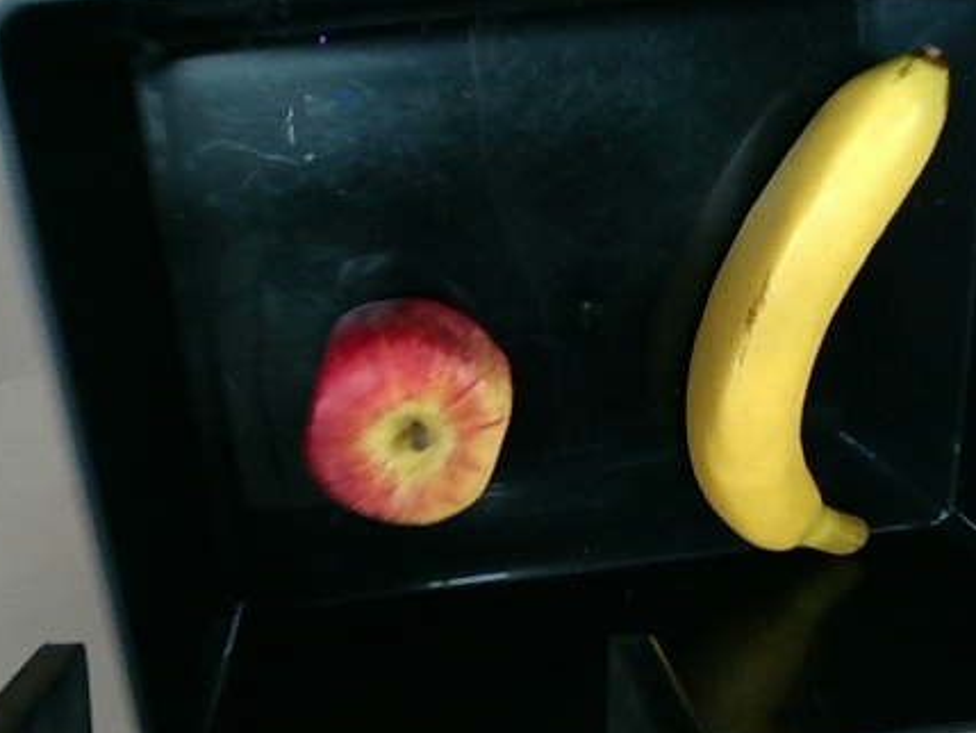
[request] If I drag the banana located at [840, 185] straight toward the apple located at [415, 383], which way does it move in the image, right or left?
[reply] left
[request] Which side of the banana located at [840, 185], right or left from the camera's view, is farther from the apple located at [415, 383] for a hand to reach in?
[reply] right
